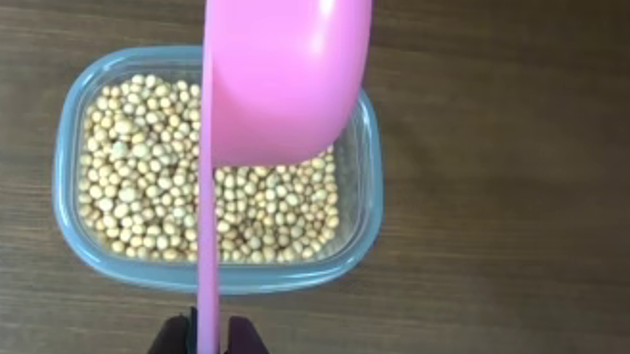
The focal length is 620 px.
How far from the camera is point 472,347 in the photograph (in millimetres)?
393

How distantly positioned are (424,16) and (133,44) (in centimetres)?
19.9

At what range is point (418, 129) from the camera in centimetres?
41.5

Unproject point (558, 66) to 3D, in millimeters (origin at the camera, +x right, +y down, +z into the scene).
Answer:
(164, -78, 452)

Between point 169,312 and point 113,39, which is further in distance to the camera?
point 113,39

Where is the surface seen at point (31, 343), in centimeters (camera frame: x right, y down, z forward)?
(-15.4, 9.2, 32.7)

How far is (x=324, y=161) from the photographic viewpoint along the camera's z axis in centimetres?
35.1

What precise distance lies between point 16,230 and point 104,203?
86 millimetres

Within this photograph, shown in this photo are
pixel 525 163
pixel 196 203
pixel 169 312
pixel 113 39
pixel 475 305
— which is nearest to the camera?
pixel 196 203

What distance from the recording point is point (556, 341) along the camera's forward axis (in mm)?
409

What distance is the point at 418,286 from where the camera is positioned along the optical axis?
392mm

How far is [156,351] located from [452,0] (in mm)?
407

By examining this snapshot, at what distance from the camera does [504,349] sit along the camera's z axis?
0.398 metres

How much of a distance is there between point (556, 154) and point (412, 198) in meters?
0.106

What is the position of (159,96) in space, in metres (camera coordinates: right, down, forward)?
(-0.081, -0.042, 0.313)

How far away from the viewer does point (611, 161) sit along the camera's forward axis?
1.463 ft

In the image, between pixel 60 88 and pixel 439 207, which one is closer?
pixel 60 88

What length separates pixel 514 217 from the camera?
16.48 inches

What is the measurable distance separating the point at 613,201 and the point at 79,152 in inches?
13.39

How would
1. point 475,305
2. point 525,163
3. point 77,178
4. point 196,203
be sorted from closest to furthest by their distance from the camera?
point 77,178
point 196,203
point 475,305
point 525,163

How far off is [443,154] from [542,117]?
0.077 meters

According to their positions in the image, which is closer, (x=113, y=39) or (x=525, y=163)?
(x=113, y=39)

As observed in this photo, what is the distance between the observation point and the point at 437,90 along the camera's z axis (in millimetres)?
424
